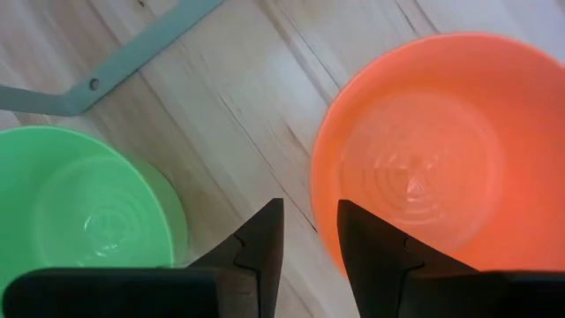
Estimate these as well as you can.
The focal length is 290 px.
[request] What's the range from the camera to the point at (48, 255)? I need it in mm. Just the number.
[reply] 176
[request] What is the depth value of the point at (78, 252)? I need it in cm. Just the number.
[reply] 17.4
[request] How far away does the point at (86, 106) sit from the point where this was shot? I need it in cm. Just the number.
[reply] 16.9
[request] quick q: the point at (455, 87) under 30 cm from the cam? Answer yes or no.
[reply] Yes
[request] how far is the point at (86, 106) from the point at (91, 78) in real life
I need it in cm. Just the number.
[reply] 1.7
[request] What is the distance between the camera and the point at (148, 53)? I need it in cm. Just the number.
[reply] 16.8
